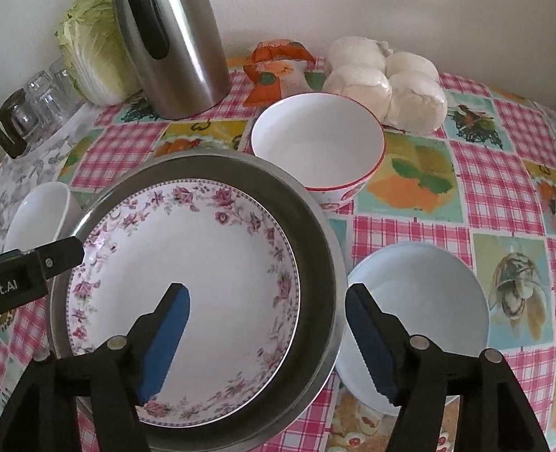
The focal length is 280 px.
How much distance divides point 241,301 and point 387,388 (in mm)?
134

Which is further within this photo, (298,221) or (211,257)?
(211,257)

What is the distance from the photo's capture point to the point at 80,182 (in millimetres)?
306

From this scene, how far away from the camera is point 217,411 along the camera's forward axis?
13.1 centimetres

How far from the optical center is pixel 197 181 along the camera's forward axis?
209 millimetres

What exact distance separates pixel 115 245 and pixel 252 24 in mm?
412

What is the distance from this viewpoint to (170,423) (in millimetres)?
124

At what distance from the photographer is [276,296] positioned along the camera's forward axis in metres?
0.179

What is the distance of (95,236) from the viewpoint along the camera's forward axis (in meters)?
0.193

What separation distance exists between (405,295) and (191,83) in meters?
0.330

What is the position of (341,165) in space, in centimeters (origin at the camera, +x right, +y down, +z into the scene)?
(6.0, -5.6, 25.1)

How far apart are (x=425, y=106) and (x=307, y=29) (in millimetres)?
263

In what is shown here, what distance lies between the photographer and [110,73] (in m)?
0.310

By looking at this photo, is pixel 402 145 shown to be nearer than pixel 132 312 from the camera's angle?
No

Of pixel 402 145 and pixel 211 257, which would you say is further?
pixel 402 145

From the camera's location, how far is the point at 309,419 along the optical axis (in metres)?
0.169

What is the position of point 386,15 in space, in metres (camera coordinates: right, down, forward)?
(0.180, -0.335, 0.324)

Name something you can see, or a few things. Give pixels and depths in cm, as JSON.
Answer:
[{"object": "tabletop", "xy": [425, 222], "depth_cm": 23.5}, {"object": "pale bowl", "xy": [425, 308], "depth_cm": 17.5}, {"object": "steel basin", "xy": [319, 267], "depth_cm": 16.9}, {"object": "steel thermos jug", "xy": [176, 42], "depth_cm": 25.2}, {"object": "red-rimmed bowl", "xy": [319, 141], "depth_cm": 26.5}, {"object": "floral plate", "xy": [222, 249], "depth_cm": 20.7}]
